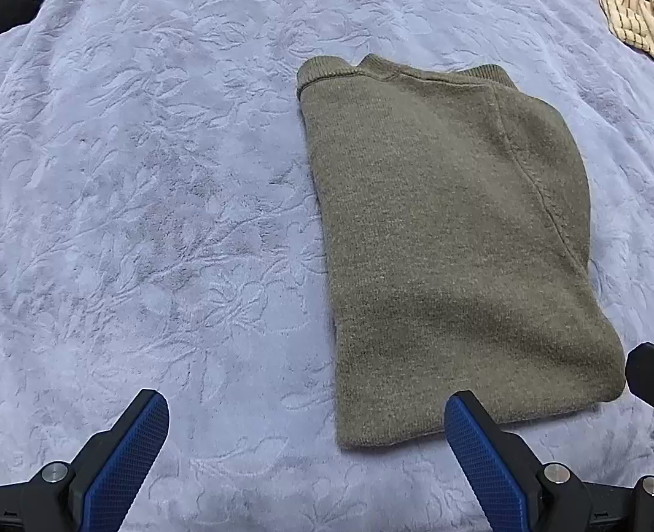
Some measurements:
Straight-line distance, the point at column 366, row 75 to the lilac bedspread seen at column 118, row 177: 8.4 inches.
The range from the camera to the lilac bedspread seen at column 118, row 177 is 10.7 inches.
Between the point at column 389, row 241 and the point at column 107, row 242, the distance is 8.3 inches.
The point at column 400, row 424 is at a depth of 7.5 inches.
